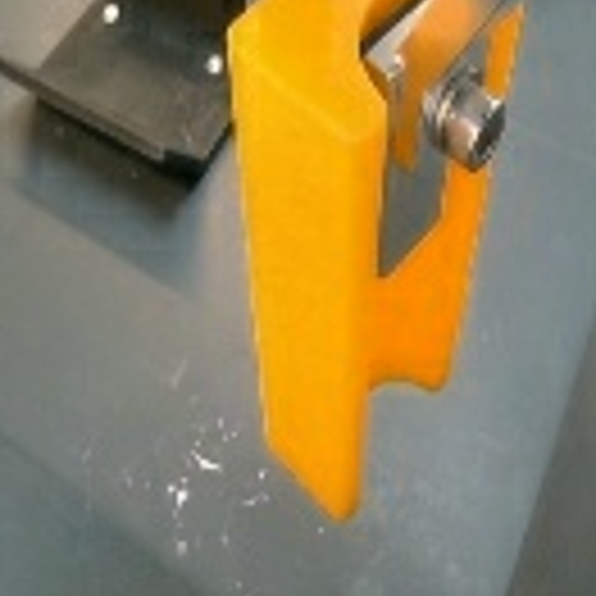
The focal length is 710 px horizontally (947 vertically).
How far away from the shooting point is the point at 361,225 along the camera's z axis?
124 mm

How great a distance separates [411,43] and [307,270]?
39 mm

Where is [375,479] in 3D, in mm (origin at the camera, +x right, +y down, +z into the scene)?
(33, 59, 303)

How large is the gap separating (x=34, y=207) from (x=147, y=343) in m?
0.097

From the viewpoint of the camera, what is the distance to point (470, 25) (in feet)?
0.355

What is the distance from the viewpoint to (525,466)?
0.992 feet

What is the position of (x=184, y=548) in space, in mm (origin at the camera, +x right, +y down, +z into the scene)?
(-47, 78, 296)

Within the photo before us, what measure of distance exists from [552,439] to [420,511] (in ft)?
0.213

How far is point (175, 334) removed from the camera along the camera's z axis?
343mm

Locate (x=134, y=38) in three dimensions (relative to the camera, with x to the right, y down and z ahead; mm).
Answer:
(-97, -116, 428)

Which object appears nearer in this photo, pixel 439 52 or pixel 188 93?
pixel 439 52

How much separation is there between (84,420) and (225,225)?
103mm

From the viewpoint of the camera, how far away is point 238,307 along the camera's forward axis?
1.141 feet

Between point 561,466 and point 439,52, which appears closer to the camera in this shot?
point 439,52

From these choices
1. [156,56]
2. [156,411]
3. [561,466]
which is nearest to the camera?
[561,466]

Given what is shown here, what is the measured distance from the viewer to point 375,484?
0.303m

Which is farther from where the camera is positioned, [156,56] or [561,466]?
[156,56]

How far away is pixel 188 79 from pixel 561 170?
8.28 inches

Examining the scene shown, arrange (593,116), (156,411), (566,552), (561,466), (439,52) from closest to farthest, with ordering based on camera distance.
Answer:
(439,52), (566,552), (561,466), (156,411), (593,116)

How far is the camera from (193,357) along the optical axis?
33.6cm

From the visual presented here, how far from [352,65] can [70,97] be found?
280mm

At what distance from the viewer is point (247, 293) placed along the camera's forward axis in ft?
1.153

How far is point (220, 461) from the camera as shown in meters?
0.312
